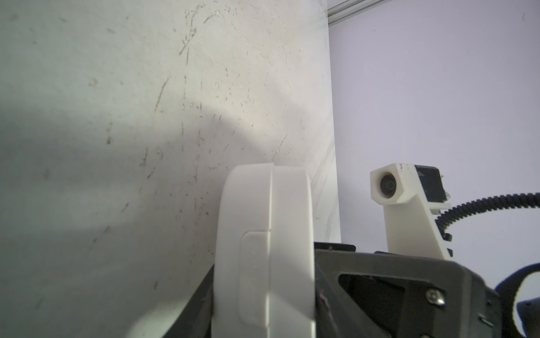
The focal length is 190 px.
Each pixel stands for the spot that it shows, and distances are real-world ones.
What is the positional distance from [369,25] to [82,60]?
2.235 ft

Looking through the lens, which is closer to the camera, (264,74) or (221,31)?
(221,31)

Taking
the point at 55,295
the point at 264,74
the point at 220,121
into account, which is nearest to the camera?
the point at 55,295

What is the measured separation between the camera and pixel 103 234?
7.5 cm

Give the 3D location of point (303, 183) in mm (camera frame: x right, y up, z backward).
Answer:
(17, -7, -86)

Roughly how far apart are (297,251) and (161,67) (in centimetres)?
10.7

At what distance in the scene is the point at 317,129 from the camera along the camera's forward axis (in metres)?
0.372

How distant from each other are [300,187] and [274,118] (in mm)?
138

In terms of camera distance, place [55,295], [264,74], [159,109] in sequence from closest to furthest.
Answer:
[55,295]
[159,109]
[264,74]

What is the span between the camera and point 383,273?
4.00 inches

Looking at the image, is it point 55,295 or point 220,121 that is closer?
point 55,295

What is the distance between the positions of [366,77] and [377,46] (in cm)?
8.0

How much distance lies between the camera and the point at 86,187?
2.82 inches

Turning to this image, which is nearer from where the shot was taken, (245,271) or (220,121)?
(245,271)

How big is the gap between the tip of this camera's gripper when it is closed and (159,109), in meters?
0.095

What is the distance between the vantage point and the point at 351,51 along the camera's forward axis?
562 mm

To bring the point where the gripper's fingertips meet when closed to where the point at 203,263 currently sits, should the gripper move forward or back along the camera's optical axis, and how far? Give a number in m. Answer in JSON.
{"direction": "forward", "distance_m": 0.022}

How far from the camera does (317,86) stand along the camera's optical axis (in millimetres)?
396

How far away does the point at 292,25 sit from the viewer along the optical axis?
28.2 centimetres

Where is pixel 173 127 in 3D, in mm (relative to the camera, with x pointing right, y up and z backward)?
(-50, 20, -104)

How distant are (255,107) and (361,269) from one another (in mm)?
143

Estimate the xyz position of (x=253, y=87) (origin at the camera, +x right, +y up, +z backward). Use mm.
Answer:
(-11, 68, -176)

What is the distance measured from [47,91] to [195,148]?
0.203ft

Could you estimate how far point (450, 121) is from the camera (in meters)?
0.463

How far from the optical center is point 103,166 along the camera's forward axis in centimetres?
7.6

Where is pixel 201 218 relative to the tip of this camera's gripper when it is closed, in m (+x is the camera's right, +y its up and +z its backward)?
(-0.039, 0.021, -0.022)

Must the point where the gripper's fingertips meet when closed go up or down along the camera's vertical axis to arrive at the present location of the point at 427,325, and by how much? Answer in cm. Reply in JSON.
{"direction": "down", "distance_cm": 2.6}
